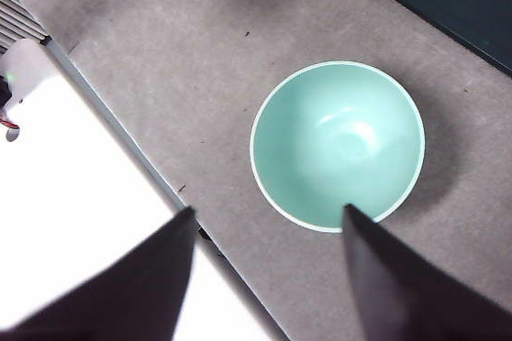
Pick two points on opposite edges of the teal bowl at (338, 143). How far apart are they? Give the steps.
Physical span ~ 11.7 cm
Edges: (251, 168), (422, 122)
Span in the image = sqrt((422 - 251)**2 + (168 - 122)**2) = 177 px
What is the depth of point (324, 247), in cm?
31.9
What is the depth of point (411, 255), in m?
0.091
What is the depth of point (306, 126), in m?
0.329
